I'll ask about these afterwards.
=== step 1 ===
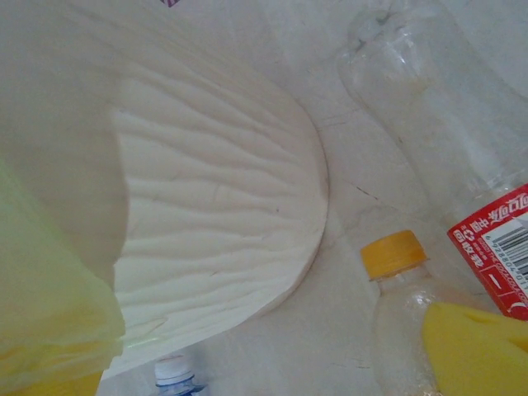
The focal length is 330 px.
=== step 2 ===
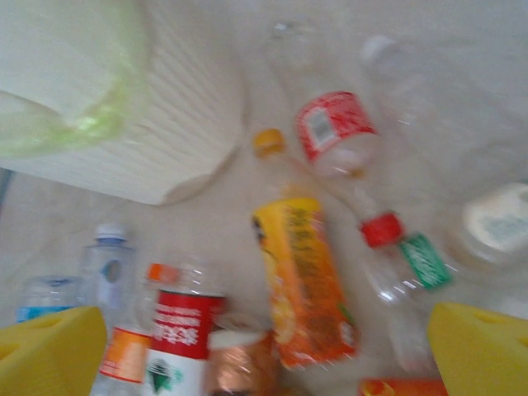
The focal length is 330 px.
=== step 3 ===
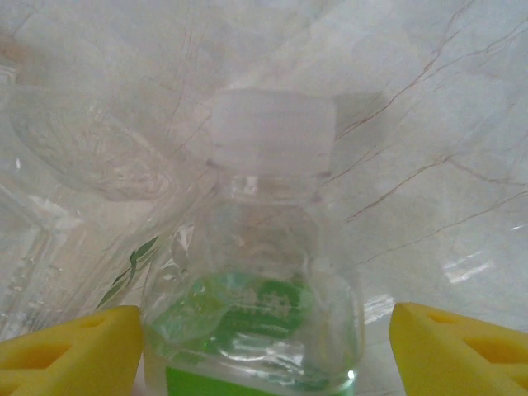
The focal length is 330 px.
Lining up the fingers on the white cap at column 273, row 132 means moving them 0 cm to the right and 4 cm up.
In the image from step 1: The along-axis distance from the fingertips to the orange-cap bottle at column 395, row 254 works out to 6 cm.
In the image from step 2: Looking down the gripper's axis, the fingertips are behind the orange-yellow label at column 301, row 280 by 12 cm.
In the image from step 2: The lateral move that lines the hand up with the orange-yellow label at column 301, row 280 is 3 cm to the right.
